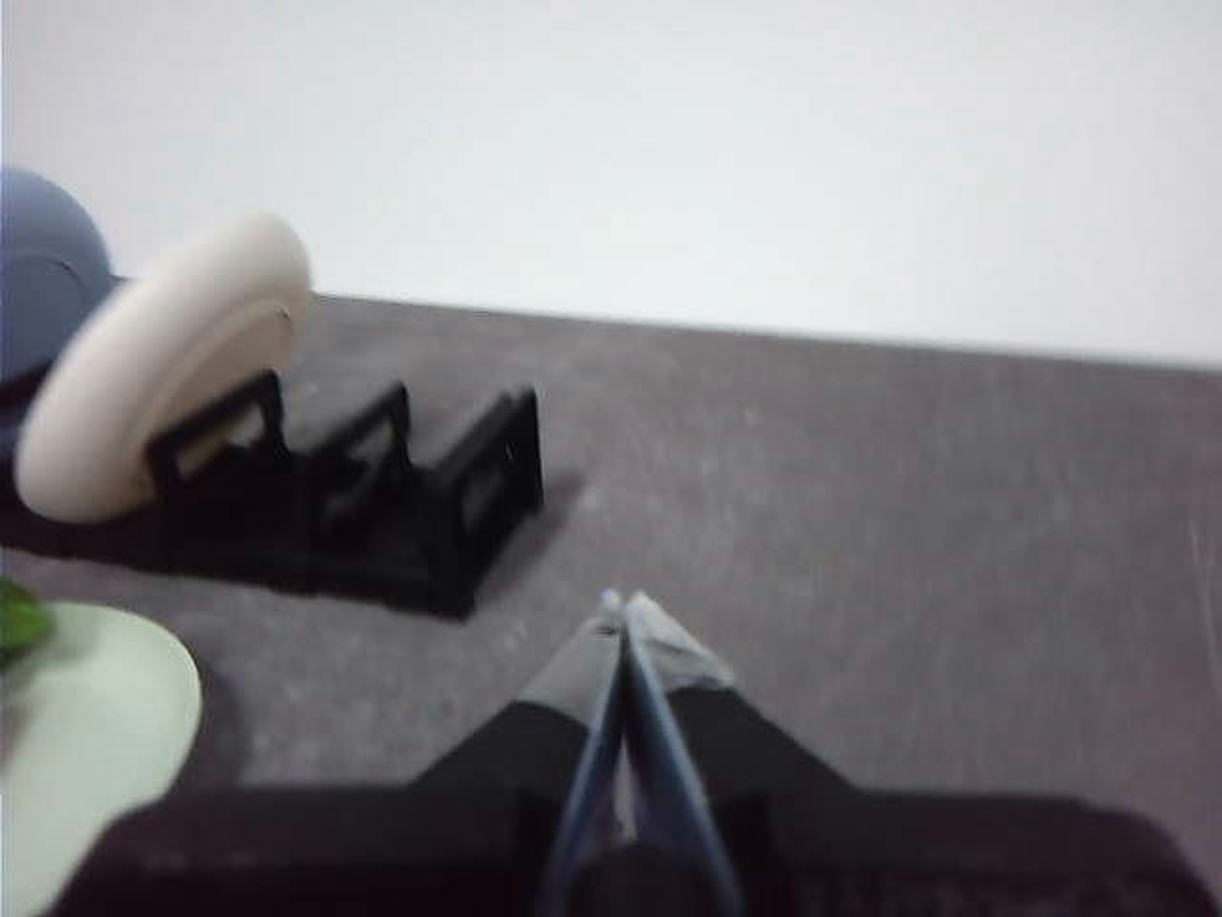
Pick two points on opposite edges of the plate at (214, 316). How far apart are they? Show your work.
True span ≈ 18.0 cm
Opposite edges: (27, 502), (291, 234)
Span in pixels = sqrt((291 - 27)^2 + (502 - 234)^2) = 376 px
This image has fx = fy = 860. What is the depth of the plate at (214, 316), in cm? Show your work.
Distance from the camera = focal length * true span / span in pixels = 860 * 18.0 / 376 = 41.2 cm
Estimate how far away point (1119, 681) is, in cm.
38.2
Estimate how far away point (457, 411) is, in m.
0.640
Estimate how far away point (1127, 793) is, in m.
0.327
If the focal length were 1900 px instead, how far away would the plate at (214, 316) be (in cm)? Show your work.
Distance from the camera = focal length * true span / span in pixels = 1900 * 18.0 / 376 = 91.0 cm
